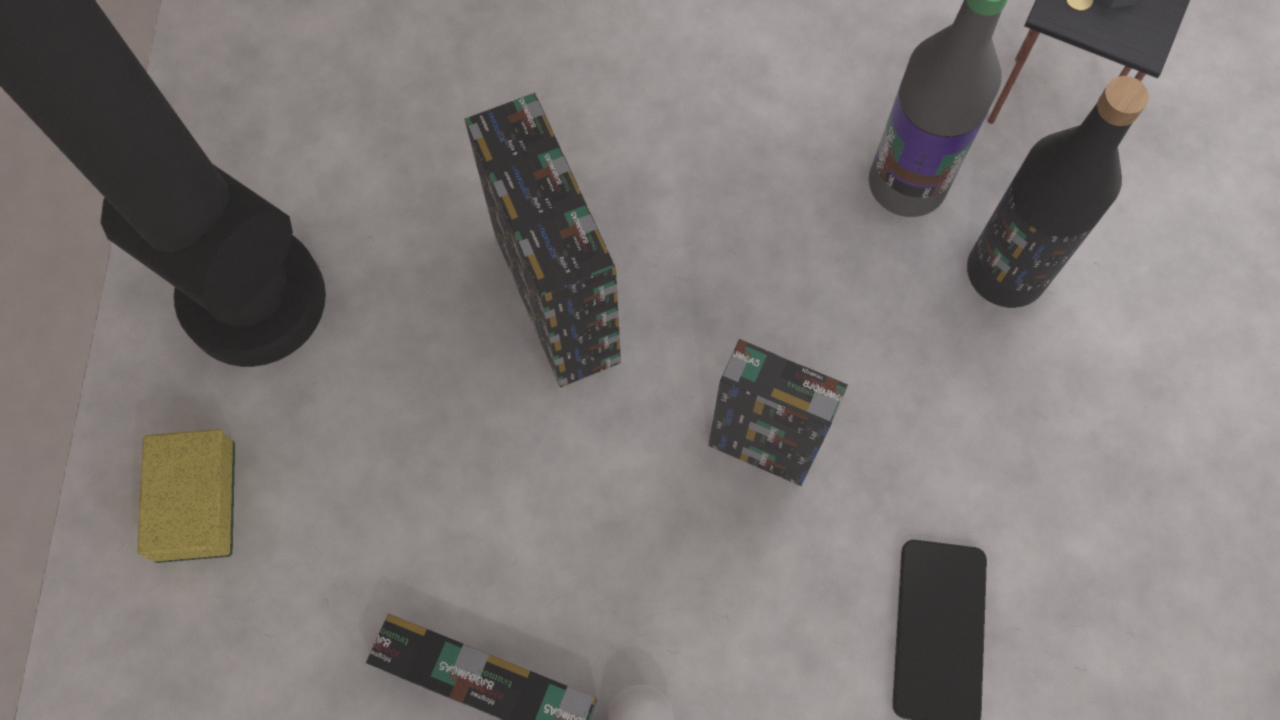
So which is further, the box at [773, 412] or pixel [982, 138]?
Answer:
Pixel [982, 138]
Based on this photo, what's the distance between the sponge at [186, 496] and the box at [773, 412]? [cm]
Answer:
49.7 cm
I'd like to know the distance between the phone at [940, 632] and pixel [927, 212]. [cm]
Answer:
39.0 cm
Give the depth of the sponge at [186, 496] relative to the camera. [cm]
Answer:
103.7 cm
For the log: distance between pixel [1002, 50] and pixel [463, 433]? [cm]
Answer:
64.9 cm
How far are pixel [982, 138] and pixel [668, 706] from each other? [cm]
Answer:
61.5 cm
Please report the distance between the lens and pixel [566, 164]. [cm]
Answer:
94.7 cm
